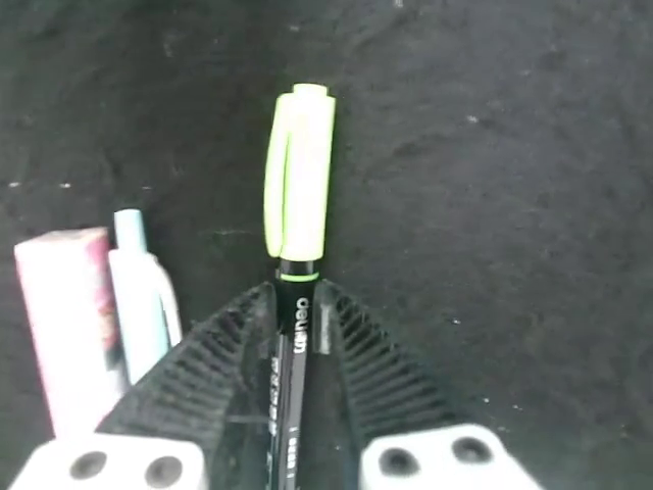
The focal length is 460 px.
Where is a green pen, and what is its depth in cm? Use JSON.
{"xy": [298, 165], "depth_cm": 11.7}
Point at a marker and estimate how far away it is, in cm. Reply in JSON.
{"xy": [148, 315], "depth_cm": 12.4}
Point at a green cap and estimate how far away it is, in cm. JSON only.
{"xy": [302, 127], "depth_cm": 11.4}
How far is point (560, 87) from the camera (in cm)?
11.1
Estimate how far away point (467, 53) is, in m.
0.110
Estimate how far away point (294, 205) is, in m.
0.120
